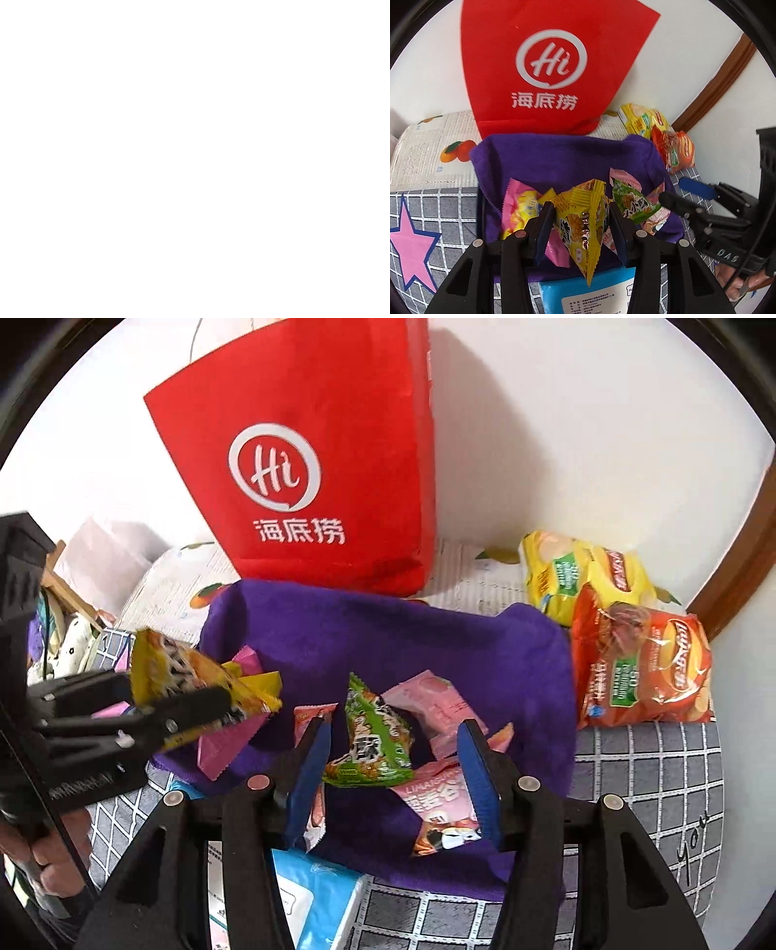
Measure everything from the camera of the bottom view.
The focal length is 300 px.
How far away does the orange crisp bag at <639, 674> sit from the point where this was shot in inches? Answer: 7.4 in
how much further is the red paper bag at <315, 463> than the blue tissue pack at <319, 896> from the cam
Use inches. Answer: 2.2 in
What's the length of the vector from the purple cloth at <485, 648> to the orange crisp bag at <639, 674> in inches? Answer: 5.6 in
